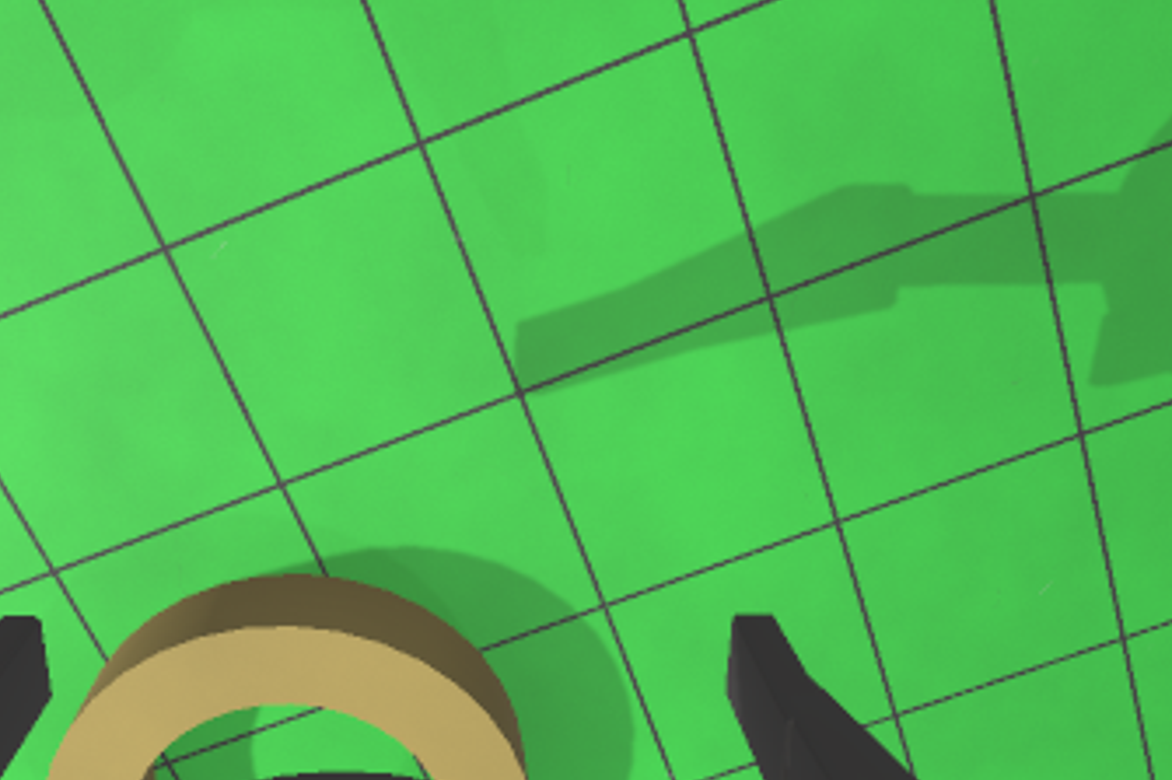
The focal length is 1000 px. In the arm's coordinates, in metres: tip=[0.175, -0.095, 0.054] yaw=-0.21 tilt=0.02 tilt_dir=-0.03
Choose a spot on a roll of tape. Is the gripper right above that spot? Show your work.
Roll of tape: pixel (260, 662)
Going straight down, the gripper lands at: (401, 471)
Gap right in the picture ~ -0.031 m
Gap up in the picture ~ -0.035 m
Picture right, in the arm's axes = (cos(yaw), sin(yaw)) = (cos(-0.21), sin(-0.21)) = (0.978, -0.208)
Picture up, in the arm's axes = (-sin(yaw), cos(yaw)) = (0.208, 0.978)
Move = gap right * picture right + gap up * picture up = -0.031 * (0.978, -0.208) + (-0.035) * (0.208, 0.978) = (-0.038, -0.028) m
Goal = tip + move = (0.175, -0.095) + (-0.038, -0.028) = (0.137, -0.123) m
Distance to move = sqrt((-0.038)**2 + (-0.028)**2) = 0.047 m
Lined up (within 0.02 m)? 0.047 >= 0.02, so no
